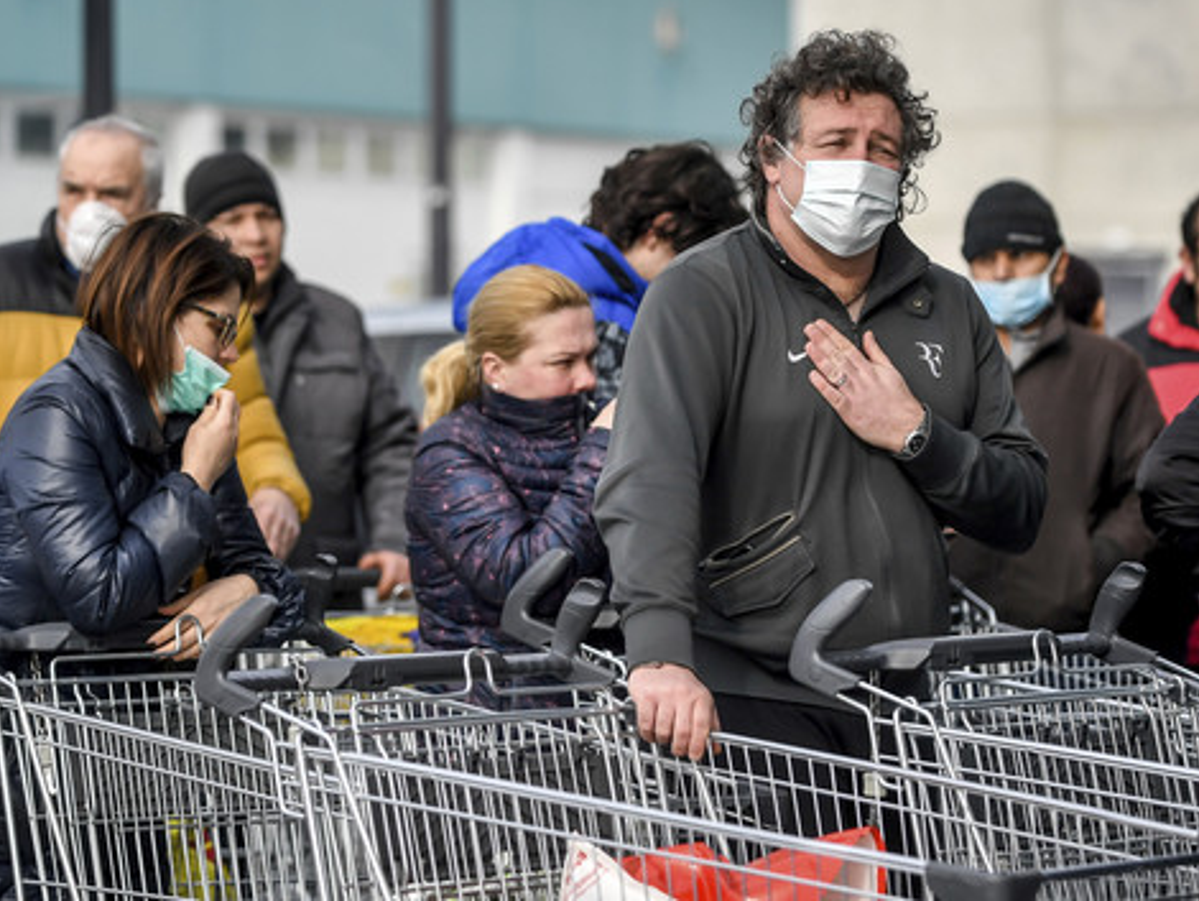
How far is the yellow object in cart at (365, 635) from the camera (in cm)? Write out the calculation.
Edge pixels: (326, 624), (417, 624)
Real size ≈ 21.1 cm
Size in the image = 417 − 326 = 91 px
Focal length ≈ 5240 px
Distance from the camera = focal length × real size ÷ size in the image = 5240 × 21.1 ÷ 91 = 1215.0 cm
